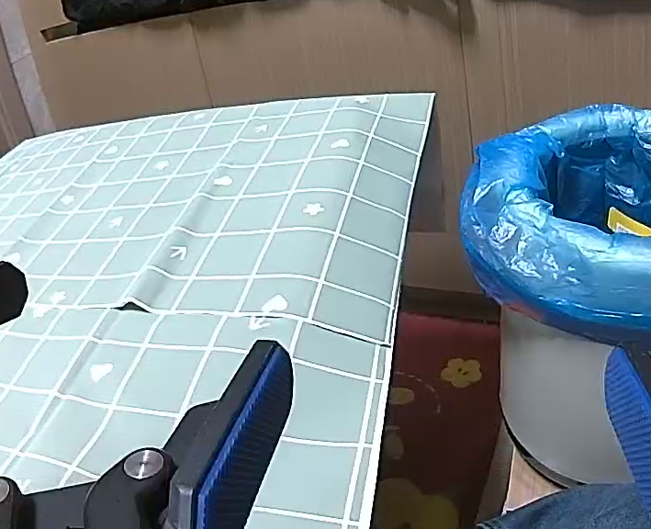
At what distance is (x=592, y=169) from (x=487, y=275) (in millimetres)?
170

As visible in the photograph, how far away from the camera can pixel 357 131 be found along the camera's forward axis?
50.0 centimetres

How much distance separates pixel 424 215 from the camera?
2.245 feet

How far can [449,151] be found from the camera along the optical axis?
2.475 ft

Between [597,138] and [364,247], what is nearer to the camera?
[364,247]

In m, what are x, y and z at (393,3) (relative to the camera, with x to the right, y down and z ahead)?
(0.077, -0.330, 0.660)

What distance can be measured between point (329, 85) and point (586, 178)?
43.4 cm

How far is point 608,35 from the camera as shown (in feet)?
1.832

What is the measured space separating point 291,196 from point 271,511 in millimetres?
257

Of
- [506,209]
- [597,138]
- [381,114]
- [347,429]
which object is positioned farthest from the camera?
[381,114]

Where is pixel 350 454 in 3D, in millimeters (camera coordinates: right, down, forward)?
(9, 91, 261)

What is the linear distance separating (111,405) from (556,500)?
0.307 m

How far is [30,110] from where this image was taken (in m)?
1.086

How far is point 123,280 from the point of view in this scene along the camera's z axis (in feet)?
1.298

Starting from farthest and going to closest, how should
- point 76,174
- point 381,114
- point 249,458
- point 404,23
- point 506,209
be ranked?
point 404,23
point 76,174
point 381,114
point 506,209
point 249,458

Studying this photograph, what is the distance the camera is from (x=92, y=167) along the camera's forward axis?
58.6cm

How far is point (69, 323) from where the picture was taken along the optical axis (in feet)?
1.216

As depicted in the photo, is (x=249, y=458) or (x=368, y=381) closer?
(x=249, y=458)

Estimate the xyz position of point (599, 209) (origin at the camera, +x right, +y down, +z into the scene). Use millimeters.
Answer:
(246, -47, 466)

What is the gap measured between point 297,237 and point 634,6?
47.4cm

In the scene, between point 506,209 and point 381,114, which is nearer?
point 506,209

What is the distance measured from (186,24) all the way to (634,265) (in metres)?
0.772

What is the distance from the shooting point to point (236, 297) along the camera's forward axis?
0.355 meters
